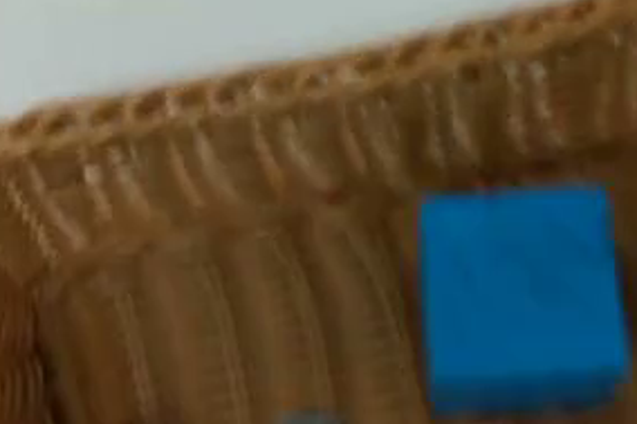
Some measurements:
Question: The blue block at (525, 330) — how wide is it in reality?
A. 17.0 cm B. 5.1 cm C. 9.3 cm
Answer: B

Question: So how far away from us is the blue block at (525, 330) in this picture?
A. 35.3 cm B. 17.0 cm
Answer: A

